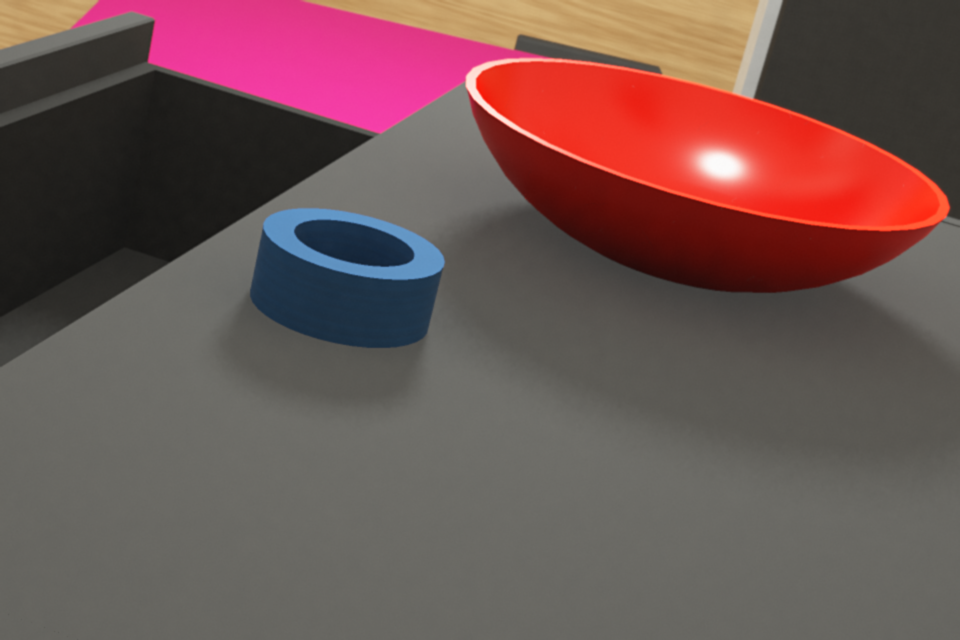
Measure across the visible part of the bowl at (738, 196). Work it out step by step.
Real size ≈ 13.7 cm
Edge pixels: (478, 127), (914, 244)
Size in pixels = √((914 - 478)² + (244 - 127)²) = 451 px
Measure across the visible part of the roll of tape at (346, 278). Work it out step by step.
Real size ≈ 4.6 cm
Edge pixels: (257, 258), (435, 299)
Size in pixels = √((435 - 257)² + (299 - 258)²) = 183 px
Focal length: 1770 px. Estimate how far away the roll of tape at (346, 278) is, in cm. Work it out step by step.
Depth = focal length · real size / size in pixels = 1770 · 4.6 / 183 = 44.5 cm
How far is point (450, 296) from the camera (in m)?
0.496
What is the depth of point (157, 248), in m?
0.787
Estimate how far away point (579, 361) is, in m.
0.473
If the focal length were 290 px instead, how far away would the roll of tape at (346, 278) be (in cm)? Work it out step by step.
Depth = focal length · real size / size in pixels = 290 · 4.6 / 183 = 7.3 cm
